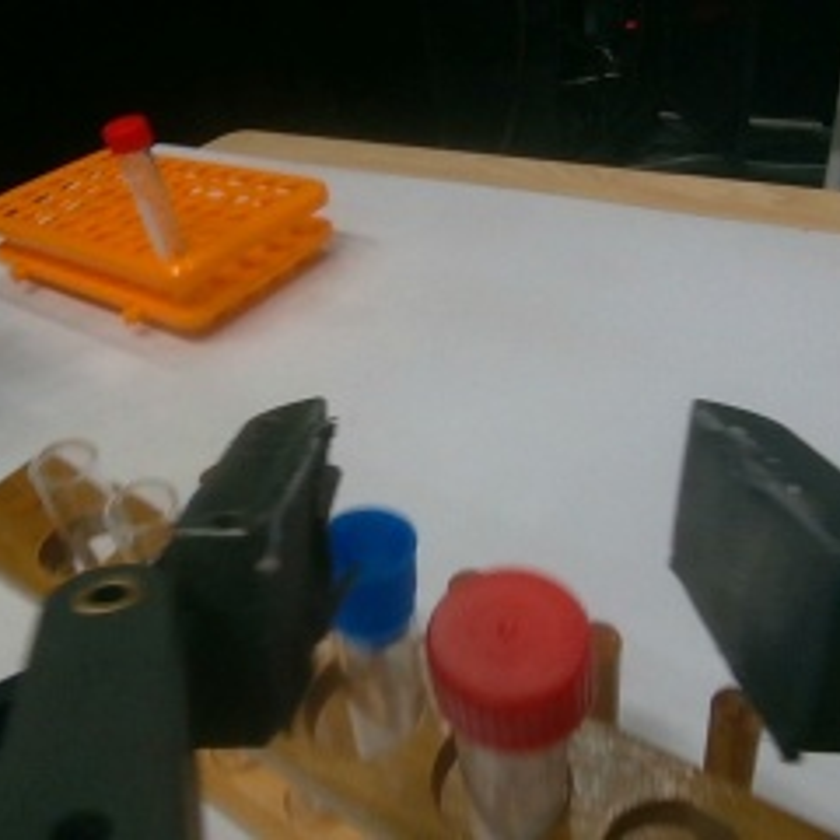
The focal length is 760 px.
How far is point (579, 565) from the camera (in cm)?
26.5
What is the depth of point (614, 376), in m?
0.344
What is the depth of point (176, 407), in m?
0.381
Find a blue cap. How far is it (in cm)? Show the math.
Pixel: (372, 533)
Edges: (334, 577), (414, 577)
Size in pixels = 414 - 334 = 80 px
Physical size: about 1.1 cm
Distance from the camera = focal length * physical size / size in pixels = 760 * 1.1 / 80 = 10.5 cm
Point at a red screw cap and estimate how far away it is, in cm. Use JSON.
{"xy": [127, 131], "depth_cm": 36.0}
